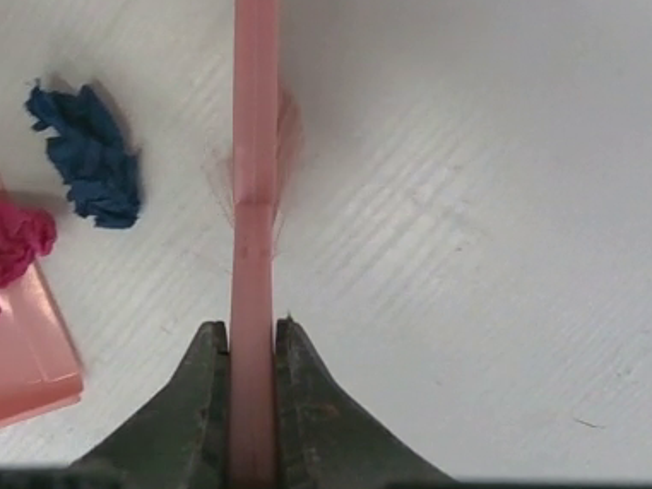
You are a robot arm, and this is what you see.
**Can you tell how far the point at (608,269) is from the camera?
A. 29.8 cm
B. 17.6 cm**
A. 29.8 cm

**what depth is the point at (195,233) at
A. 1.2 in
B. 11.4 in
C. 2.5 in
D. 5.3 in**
B. 11.4 in

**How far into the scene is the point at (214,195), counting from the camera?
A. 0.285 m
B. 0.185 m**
A. 0.285 m

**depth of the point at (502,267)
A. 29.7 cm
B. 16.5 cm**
A. 29.7 cm

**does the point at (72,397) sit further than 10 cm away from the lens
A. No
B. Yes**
B. Yes

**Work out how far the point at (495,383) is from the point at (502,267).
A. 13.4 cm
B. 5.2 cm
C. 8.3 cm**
B. 5.2 cm

